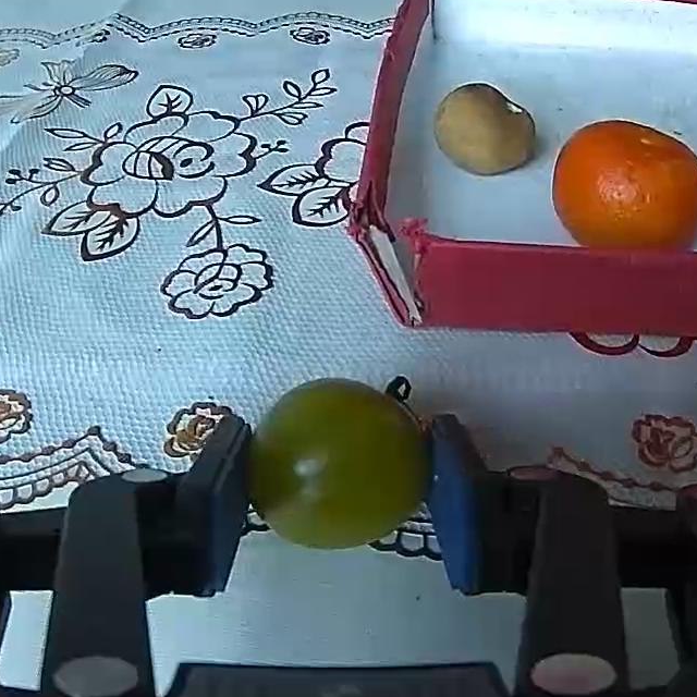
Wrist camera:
For the tan round fruit at pixel 487,134, is its width over 0.07 metres?
No

Looking at this photo, what's the depth of the tan round fruit at pixel 487,134 in meters? Number only.
0.249

If I'm looking through this camera, how far away is the large orange at pixel 626,188 in meters? Number only.
0.209

